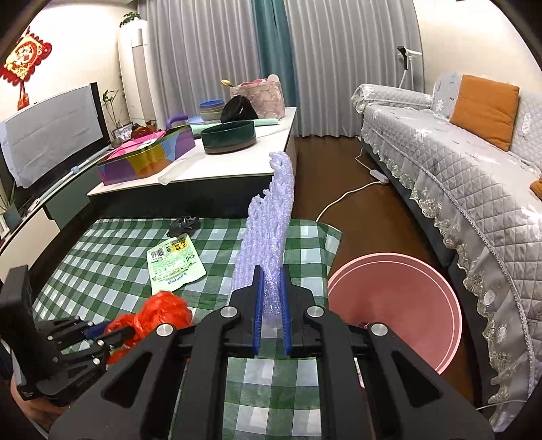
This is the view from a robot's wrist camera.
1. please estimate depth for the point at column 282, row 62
~157.1 cm.
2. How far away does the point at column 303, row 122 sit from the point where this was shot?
~200.3 cm.
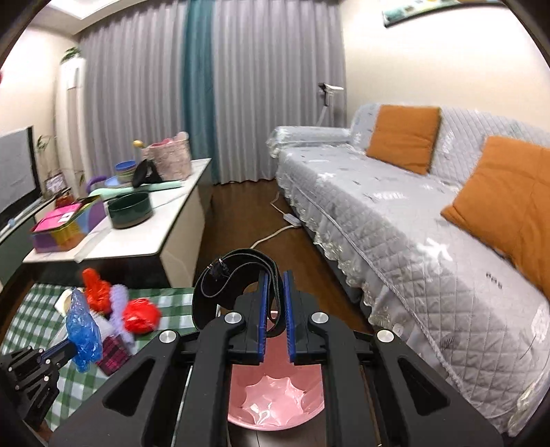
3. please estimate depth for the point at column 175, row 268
~49.6 cm.
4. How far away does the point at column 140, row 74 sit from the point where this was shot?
~147.7 cm.
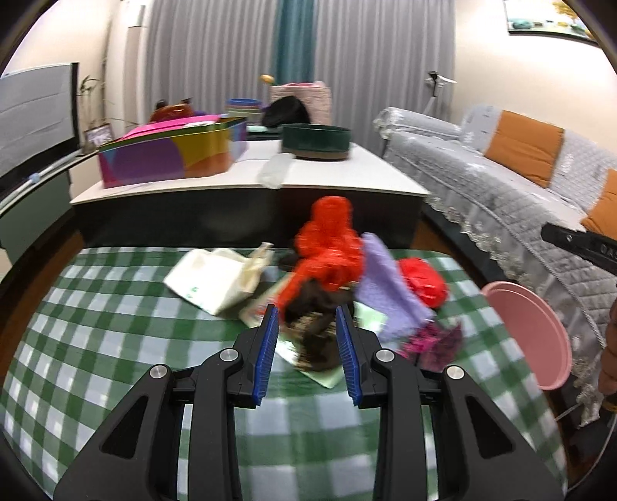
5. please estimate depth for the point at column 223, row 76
~153.1 cm.
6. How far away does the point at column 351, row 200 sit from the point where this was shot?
~30.6 cm.
